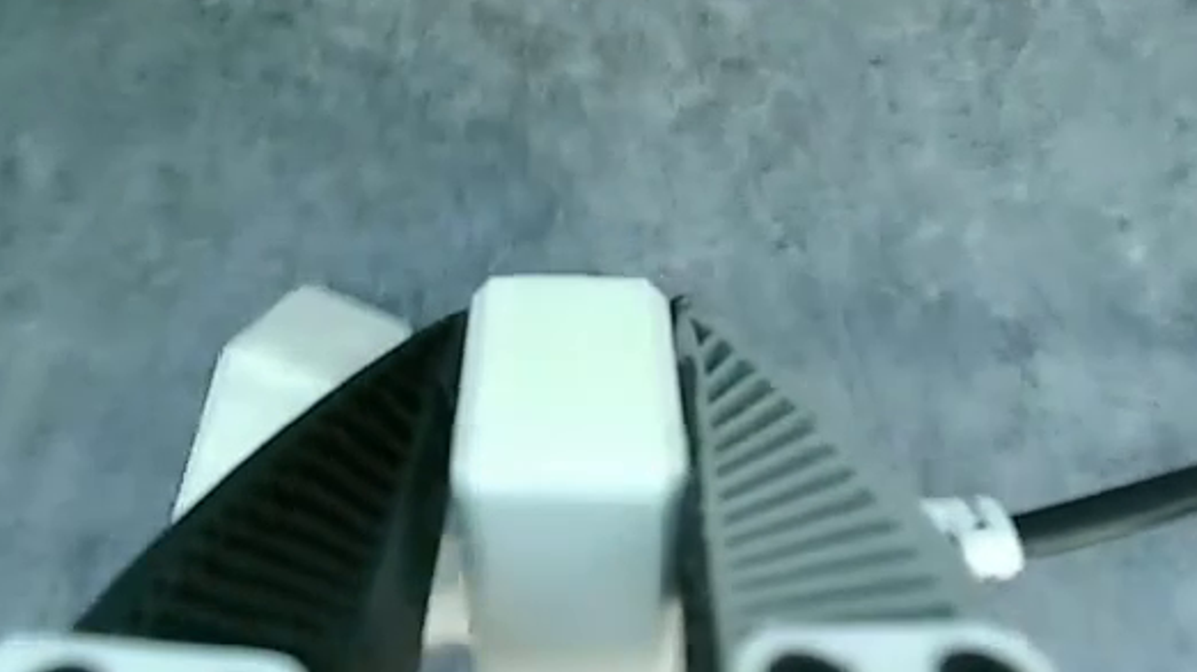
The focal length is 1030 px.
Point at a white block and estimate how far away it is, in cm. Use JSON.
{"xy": [567, 432], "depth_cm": 10.5}
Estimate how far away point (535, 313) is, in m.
0.115
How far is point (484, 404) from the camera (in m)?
0.107
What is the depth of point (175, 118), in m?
0.153
